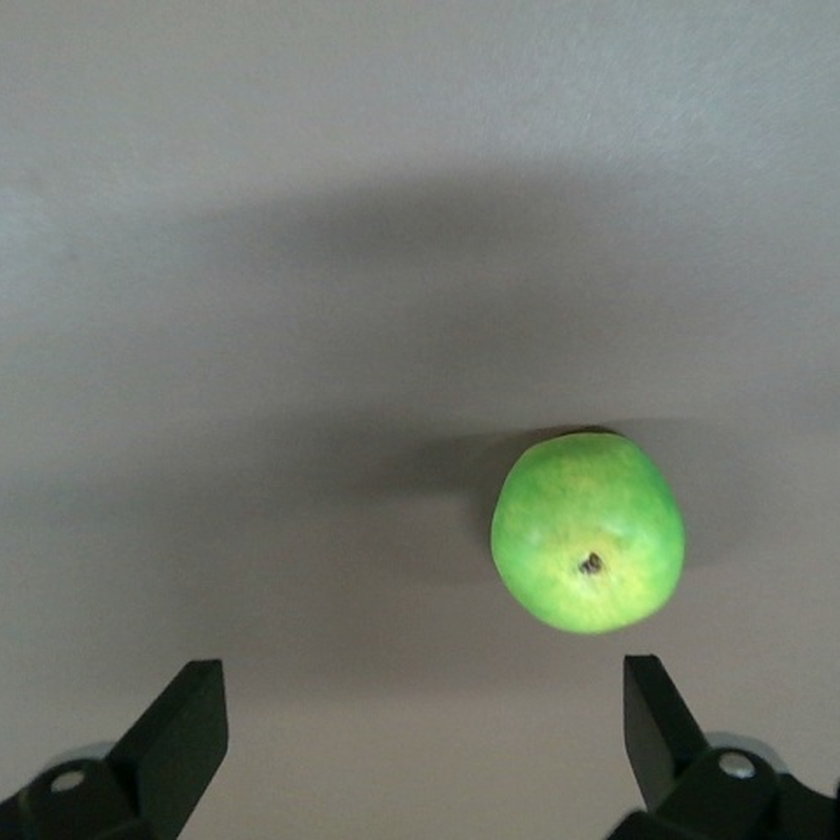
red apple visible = no
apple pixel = (x=587, y=534)
